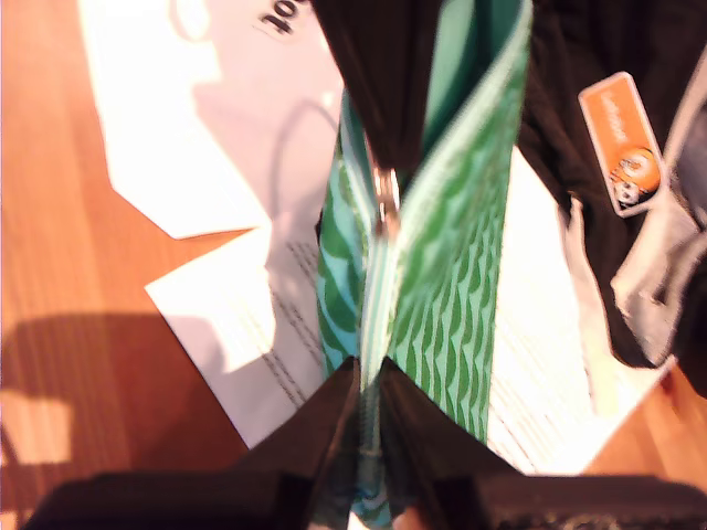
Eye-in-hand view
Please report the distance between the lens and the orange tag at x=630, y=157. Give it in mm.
348 millimeters
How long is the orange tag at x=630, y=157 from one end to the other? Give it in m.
0.102 meters
